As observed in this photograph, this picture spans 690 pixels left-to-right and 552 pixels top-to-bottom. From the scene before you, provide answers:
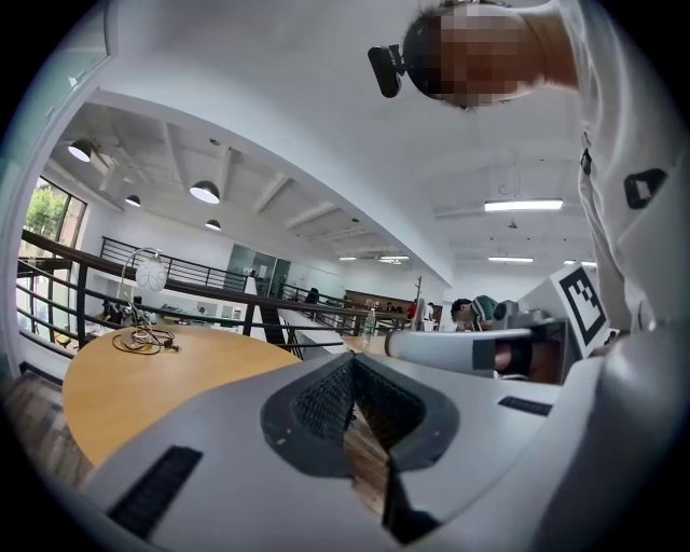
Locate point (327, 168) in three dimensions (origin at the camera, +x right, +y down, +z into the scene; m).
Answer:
(-0.241, -1.121, 1.519)

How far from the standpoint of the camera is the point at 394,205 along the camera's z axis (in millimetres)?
2388

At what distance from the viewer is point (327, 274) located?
647.0 cm

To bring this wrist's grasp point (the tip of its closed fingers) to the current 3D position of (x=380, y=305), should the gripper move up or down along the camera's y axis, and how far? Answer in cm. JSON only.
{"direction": "down", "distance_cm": 117.9}

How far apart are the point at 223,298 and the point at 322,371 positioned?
1321 millimetres

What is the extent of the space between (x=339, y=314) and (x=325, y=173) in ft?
5.026

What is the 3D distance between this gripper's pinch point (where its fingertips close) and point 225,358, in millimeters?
835

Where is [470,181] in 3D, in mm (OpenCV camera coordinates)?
(2181, -1699, 2303)

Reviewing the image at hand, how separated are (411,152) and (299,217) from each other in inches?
166.17

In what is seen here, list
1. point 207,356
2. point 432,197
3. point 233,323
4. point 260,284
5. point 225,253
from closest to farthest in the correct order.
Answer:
1. point 207,356
2. point 233,323
3. point 432,197
4. point 225,253
5. point 260,284

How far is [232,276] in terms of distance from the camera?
200.43 inches

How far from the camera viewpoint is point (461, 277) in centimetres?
514.2

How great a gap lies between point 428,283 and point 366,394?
250.49 inches

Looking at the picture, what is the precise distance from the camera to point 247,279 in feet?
17.791

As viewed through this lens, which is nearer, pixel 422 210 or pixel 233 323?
pixel 233 323

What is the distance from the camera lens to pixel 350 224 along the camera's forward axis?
5186mm

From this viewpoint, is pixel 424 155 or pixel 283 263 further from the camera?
pixel 283 263

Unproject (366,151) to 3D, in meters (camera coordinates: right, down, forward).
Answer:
(0.217, -1.696, 1.903)

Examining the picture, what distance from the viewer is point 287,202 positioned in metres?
4.591

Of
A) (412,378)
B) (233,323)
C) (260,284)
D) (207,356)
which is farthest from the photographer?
(260,284)

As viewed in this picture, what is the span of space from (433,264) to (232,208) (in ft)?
21.327

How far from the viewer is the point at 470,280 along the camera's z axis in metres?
4.952

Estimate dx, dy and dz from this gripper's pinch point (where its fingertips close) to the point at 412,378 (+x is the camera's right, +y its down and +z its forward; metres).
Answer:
(0.023, -0.002, -0.040)

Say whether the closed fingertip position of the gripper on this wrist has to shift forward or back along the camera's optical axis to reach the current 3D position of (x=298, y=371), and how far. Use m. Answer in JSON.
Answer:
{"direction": "back", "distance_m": 0.030}

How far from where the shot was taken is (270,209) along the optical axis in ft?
16.902

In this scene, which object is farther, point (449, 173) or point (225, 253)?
point (225, 253)

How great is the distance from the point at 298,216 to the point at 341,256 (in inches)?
89.12
